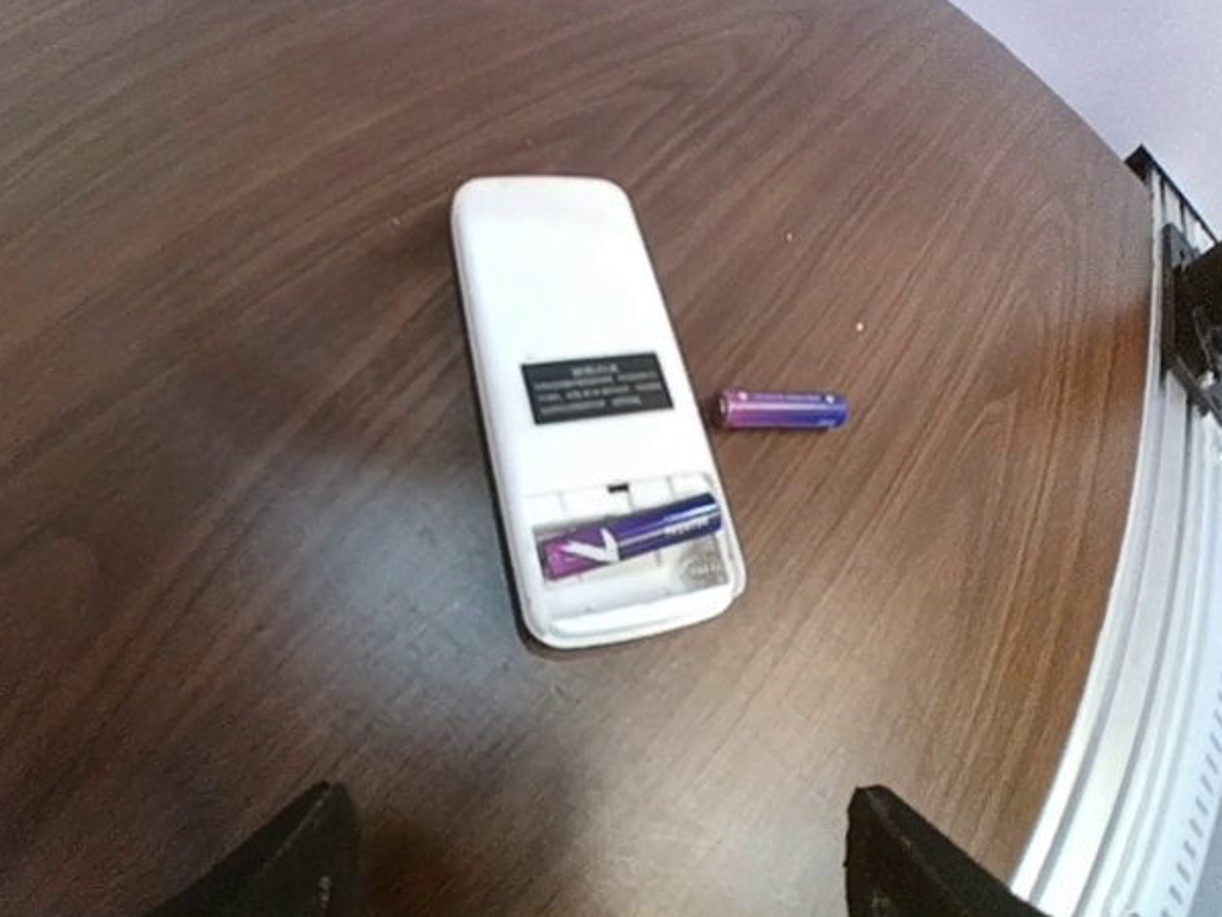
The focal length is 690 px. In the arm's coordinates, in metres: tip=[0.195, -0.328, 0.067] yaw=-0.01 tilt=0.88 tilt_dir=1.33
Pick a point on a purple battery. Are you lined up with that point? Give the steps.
Purple battery: at (591, 545)
Where the gripper would land if it went straight down: (532, 803)
Error right in the image ≈ 0.008 m
Error up in the image ≈ 0.059 m
Image right, in the arm's axes = (cos(yaw), sin(yaw)) = (cos(-0.01), sin(-0.01)) = (1.000, -0.010)
Image up, in the arm's axes = (-sin(yaw), cos(yaw)) = (0.010, 1.000)
Move = error right × image right + error up × image up = 0.008 × (1.000, -0.010) + 0.059 × (0.010, 1.000) = (0.009, 0.059) m
New position = tip + move = (0.195, -0.328) + (0.009, 0.059) = (0.204, -0.269) m
Distance to move = √(0.009² + 0.059²) = 0.060 m
Lined up (within 0.02 m)? 0.060 ≥ 0.02, so no
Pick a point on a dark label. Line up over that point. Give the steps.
Dark label: at (597, 386)
Where the gripper would land if it went straight down: (532, 803)
Error right in the image ≈ 0.009 m
Error up in the image ≈ 0.099 m
Image right, in the arm's axes = (cos(yaw), sin(yaw)) = (cos(-0.01), sin(-0.01)) = (1.000, -0.010)
Image up, in the arm's axes = (-sin(yaw), cos(yaw)) = (0.010, 1.000)
Move = error right × image right + error up × image up = 0.009 × (1.000, -0.010) + 0.099 × (0.010, 1.000) = (0.010, 0.099) m
New position = tip + move = (0.195, -0.328) + (0.010, 0.099) = (0.205, -0.229) m
Distance to move = √(0.010² + 0.099²) = 0.100 m
Lined up before moving (within 0.02 m)? 0.100 ≥ 0.02, so no
